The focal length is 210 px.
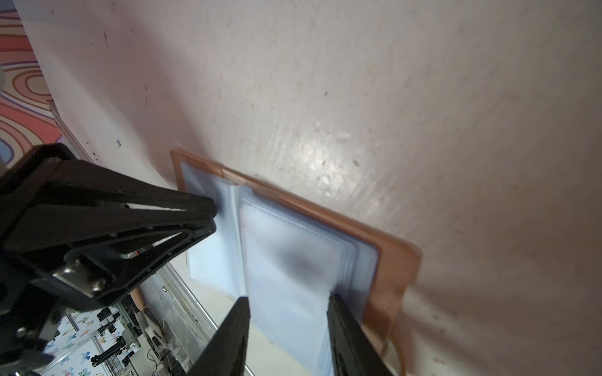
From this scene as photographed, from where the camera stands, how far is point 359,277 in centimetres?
8.8

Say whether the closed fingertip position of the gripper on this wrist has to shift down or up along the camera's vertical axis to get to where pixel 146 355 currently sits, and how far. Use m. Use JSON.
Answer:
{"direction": "down", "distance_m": 0.529}

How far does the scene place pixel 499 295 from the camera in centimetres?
6.1

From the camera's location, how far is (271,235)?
0.12 m

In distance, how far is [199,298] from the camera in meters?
0.26

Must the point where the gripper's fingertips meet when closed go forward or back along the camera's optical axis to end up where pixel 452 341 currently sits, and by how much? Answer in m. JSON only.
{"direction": "back", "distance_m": 0.020}

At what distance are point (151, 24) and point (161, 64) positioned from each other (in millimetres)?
18

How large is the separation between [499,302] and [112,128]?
312mm

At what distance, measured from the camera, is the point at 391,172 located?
0.218 ft

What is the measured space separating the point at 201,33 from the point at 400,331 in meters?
0.14

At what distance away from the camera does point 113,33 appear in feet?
0.47

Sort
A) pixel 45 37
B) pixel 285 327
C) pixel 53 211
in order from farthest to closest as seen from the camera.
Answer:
pixel 45 37
pixel 285 327
pixel 53 211

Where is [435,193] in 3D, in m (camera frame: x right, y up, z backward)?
(0.042, -0.002, -0.061)

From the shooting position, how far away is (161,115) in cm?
14.5

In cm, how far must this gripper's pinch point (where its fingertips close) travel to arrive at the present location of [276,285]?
3.7

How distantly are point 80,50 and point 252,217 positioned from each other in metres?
0.23

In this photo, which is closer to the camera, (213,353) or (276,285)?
(213,353)

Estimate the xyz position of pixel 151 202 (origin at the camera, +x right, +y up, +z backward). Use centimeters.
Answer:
(-8.1, -0.8, -12.2)

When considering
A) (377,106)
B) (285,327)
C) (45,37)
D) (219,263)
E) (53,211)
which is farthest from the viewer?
(45,37)

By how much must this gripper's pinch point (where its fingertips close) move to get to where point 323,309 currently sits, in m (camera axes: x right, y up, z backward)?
(0.016, -0.009, -0.015)

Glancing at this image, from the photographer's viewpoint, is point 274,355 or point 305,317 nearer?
point 305,317

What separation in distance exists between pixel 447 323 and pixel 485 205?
45 mm

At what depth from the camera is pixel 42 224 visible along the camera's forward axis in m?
0.10

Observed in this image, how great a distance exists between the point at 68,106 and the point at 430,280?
1.613 feet

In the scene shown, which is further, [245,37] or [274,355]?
[274,355]

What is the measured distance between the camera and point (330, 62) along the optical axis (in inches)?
2.51

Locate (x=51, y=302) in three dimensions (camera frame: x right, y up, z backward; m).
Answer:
(-0.133, -0.060, -0.117)
